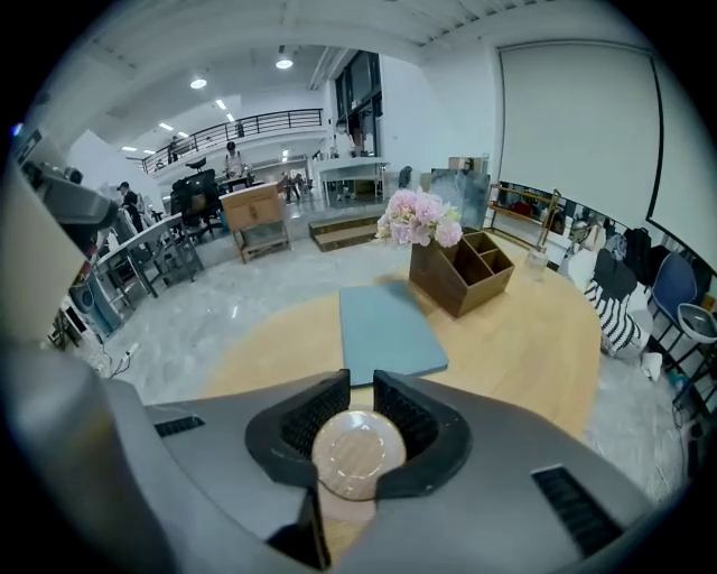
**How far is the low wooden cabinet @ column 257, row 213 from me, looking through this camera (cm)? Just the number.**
153.4

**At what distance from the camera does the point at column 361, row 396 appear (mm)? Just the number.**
198

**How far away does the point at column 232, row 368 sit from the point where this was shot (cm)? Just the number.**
23.3

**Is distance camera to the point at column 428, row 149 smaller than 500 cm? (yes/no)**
Yes

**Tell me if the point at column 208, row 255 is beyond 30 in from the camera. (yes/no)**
Yes

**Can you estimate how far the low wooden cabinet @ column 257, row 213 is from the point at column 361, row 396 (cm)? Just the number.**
196.1

